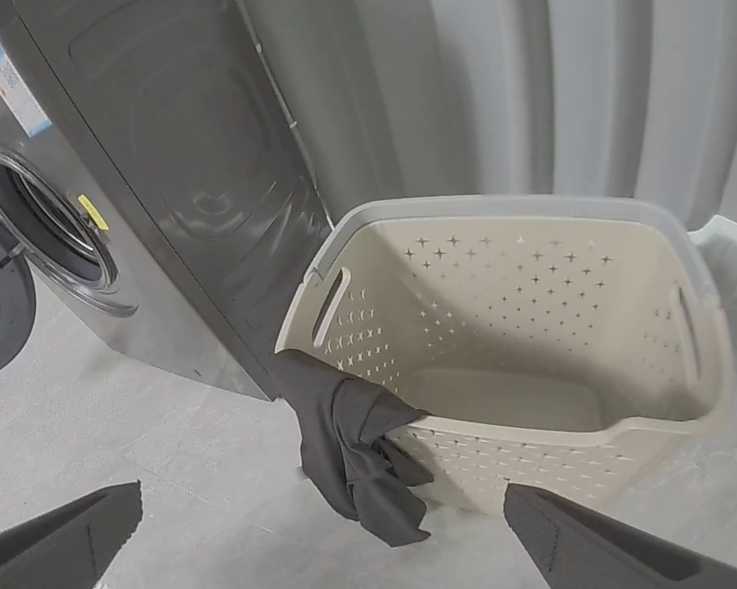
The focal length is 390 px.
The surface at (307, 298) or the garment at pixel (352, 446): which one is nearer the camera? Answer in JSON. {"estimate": "garment at pixel (352, 446)"}
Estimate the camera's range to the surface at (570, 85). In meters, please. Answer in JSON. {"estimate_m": 0.641}
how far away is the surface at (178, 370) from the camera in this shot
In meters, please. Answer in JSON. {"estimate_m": 0.787}
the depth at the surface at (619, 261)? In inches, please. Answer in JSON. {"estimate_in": 16.4}
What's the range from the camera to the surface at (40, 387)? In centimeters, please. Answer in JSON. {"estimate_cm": 95.7}
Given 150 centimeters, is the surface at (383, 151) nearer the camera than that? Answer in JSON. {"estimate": true}
